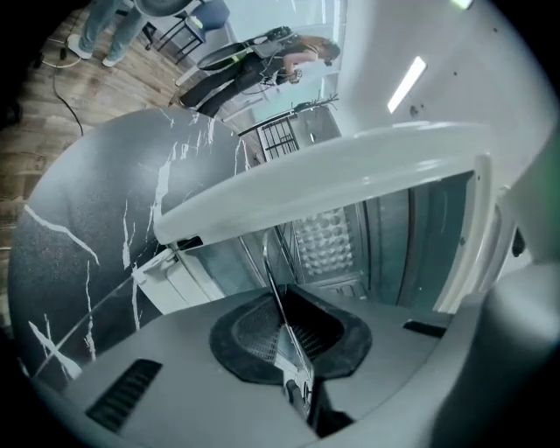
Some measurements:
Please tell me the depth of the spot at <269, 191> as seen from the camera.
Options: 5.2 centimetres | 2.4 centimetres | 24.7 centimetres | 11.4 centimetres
5.2 centimetres
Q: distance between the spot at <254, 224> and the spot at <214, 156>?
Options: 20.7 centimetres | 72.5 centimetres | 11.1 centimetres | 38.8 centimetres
20.7 centimetres
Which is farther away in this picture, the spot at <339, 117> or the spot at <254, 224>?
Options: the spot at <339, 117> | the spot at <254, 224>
the spot at <339, 117>
